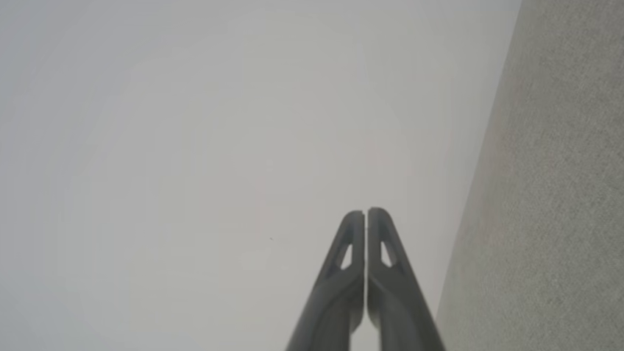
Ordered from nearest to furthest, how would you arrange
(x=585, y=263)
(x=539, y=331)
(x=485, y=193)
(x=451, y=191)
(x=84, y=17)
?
(x=585, y=263) < (x=539, y=331) < (x=485, y=193) < (x=84, y=17) < (x=451, y=191)

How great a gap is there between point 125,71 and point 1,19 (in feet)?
0.535

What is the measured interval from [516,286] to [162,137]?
52.6cm

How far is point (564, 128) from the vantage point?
22.1 cm

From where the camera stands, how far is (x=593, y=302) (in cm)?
18.8

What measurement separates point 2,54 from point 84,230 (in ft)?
1.003

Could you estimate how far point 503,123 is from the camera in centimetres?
33.7

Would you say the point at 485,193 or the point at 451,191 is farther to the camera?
the point at 451,191

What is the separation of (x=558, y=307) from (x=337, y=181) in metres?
0.415

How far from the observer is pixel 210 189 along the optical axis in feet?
2.087

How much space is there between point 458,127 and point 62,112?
0.610m

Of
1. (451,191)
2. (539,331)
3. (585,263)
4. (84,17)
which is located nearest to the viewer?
(585,263)

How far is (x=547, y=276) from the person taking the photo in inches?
9.35

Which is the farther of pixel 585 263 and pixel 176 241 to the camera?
pixel 176 241

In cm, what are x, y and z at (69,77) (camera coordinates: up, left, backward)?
(14.0, 34.2, -54.8)

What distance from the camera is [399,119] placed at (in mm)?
561

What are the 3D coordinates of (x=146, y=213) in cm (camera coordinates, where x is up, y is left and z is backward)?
(-6.5, 28.1, -66.7)

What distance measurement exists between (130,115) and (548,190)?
0.561 meters

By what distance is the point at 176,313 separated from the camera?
2.600 feet

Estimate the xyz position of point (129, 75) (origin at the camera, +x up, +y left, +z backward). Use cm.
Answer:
(14.3, 25.8, -54.4)

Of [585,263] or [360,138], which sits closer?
[585,263]

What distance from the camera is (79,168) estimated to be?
626 millimetres

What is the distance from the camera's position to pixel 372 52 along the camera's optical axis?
1.702ft
